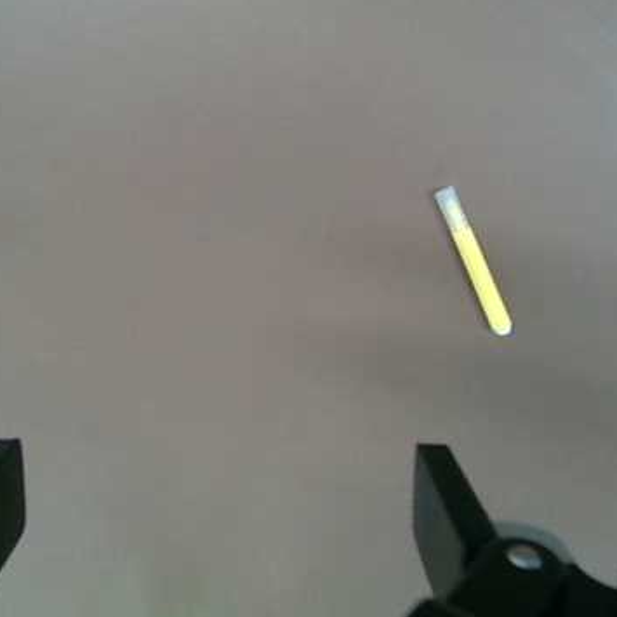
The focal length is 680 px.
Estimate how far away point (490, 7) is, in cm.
49.5
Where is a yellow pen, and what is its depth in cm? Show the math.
Position in the image: (449, 204)
Opposite edges: (443, 188), (505, 334)
Span in pixels = √((505 − 443)² + (334 − 188)²) = 159 px
Real span ≈ 13.3 cm
Depth = focal length × real span ÷ span in pixels = 680 × 13.3 ÷ 159 = 56.9 cm
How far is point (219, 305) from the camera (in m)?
0.56
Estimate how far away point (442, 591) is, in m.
0.13
